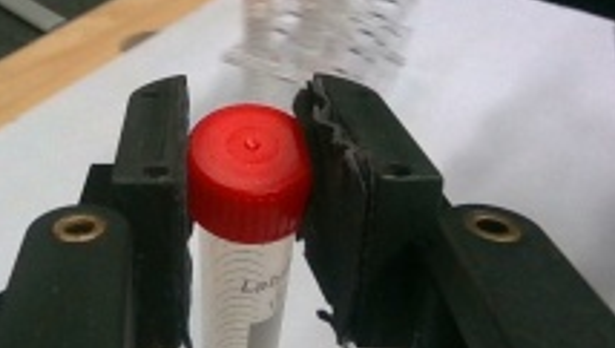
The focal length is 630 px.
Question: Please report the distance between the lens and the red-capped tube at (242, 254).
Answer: ~4.0 in

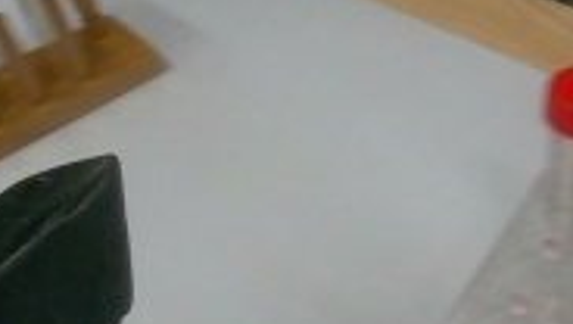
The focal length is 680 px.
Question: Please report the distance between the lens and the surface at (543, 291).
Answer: ~7.8 in

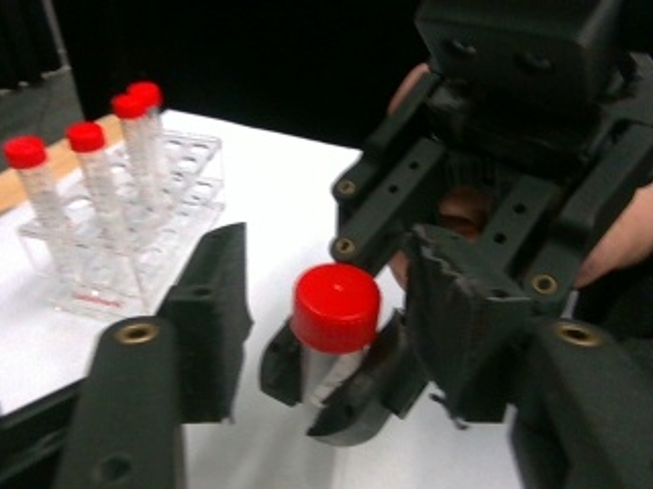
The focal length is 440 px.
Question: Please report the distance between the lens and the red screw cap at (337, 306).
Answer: ~4.0 in

